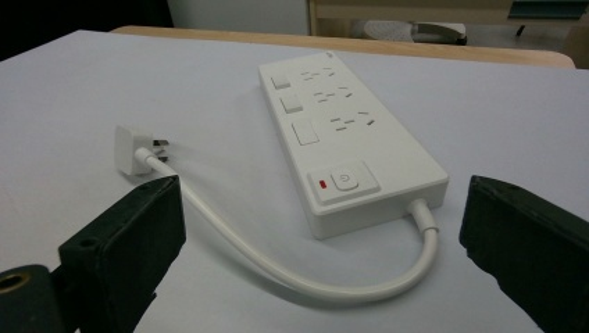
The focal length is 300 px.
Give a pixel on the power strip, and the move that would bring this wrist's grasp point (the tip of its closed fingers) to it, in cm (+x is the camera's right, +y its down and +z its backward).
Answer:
[347, 146], offset (2.8, -2.0, -9.6)

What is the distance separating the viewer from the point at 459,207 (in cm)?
19.1

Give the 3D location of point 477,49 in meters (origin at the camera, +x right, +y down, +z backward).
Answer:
(0.245, -0.157, -0.400)

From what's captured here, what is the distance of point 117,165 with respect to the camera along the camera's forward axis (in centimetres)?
24.7

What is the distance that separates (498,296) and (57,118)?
42.6cm

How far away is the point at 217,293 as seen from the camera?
16.5 cm

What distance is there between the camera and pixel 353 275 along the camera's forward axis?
165mm

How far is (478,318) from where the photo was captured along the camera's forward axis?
0.14 m

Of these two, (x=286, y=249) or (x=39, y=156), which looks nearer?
(x=286, y=249)

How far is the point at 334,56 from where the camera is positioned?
0.32 meters

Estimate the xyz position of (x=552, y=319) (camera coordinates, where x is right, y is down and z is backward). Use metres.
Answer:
(0.057, 0.034, -0.066)

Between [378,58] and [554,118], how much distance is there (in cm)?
18.3

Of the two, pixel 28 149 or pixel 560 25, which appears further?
pixel 560 25

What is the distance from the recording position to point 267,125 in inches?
11.07

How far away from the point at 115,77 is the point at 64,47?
0.723 ft

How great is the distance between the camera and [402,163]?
19.1 cm

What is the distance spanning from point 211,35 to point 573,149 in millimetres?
538

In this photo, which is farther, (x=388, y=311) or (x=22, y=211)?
(x=22, y=211)
